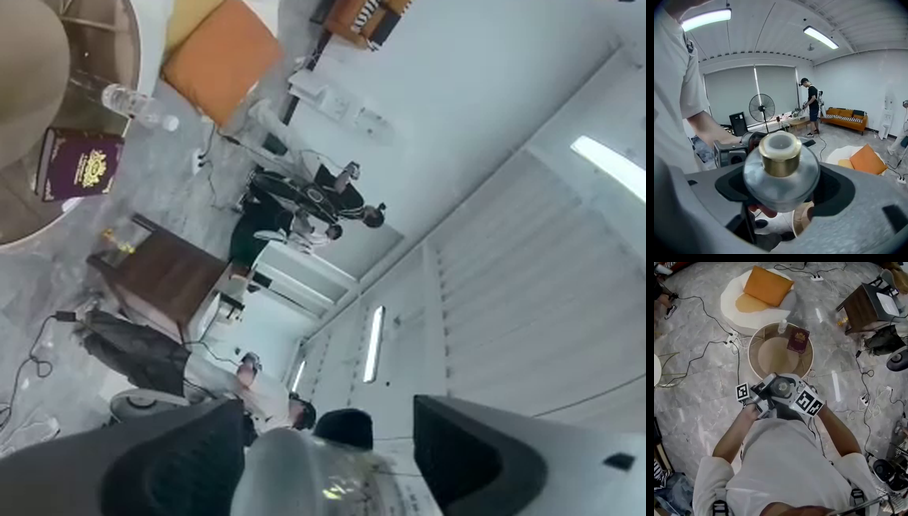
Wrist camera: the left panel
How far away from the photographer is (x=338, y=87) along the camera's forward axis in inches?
105.53

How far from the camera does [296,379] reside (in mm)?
5269

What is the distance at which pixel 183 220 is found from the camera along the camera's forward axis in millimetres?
2103

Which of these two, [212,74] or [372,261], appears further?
[372,261]

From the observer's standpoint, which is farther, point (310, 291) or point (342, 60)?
point (310, 291)

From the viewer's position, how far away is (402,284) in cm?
376.9

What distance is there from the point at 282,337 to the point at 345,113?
5128 mm

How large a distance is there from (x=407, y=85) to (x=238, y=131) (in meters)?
2.02

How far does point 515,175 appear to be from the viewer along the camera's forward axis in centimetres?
255.0

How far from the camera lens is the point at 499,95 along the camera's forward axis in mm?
2175

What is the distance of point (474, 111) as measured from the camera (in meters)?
2.40

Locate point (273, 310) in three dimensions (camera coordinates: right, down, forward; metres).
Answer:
(-1.252, 1.316, 5.886)

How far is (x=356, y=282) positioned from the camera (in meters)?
4.90

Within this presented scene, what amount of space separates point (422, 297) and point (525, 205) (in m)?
1.73

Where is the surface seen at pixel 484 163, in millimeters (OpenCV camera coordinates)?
(2137, -1318, 2747)

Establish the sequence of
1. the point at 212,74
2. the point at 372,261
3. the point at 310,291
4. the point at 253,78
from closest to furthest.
the point at 212,74 < the point at 253,78 < the point at 372,261 < the point at 310,291

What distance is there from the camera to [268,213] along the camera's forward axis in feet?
11.31

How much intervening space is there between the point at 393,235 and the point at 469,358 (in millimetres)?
2473

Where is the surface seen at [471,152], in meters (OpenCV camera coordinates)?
(1.928, -1.433, 2.723)

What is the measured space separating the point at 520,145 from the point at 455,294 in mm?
2166

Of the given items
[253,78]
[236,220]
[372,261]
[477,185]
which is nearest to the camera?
[253,78]

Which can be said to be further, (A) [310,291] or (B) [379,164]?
(A) [310,291]

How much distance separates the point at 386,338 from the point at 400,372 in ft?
2.40
